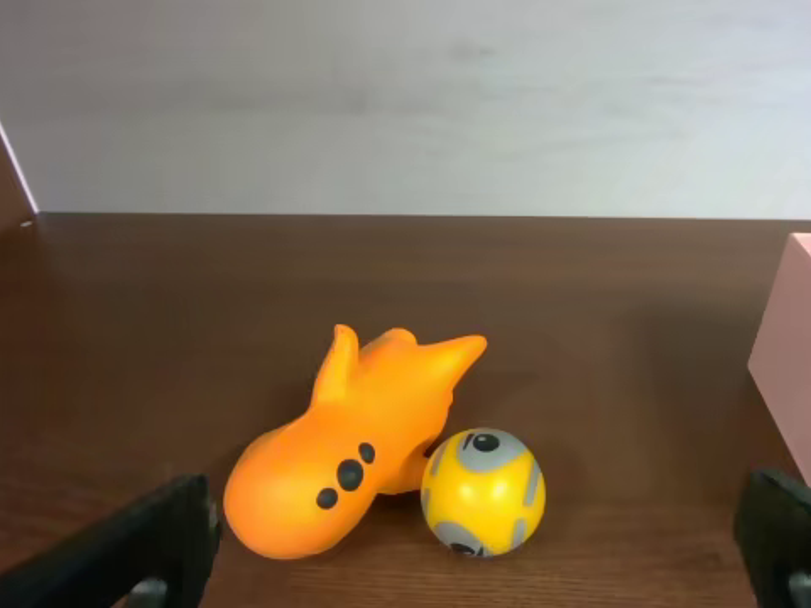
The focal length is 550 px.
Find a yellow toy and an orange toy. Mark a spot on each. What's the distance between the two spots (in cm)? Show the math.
Yellow toy: pixel (482, 487), depth ≈ 23.9 cm
Orange toy: pixel (342, 456), depth ≈ 24.4 cm
Difference in the image plane ≈ 6.4 cm
Depth difference = 24.4 − 23.9 = 0.5 cm
Total distance = √(difference in the image plane² + depth difference²) = √(6.4² + 0.5²) = 6.4 cm
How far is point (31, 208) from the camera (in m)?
0.63
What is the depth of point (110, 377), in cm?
38.1
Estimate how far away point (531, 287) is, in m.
0.48
